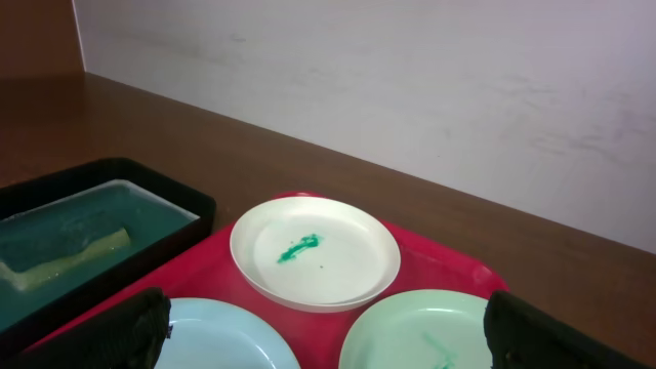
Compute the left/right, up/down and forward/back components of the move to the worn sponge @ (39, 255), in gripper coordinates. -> left 10.6 inches; down 4.7 inches; forward 7.0 inches
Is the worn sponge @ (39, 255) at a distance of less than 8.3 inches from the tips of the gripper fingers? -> no
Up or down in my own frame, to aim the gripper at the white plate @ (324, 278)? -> down
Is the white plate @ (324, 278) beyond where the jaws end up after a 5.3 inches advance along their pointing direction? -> yes
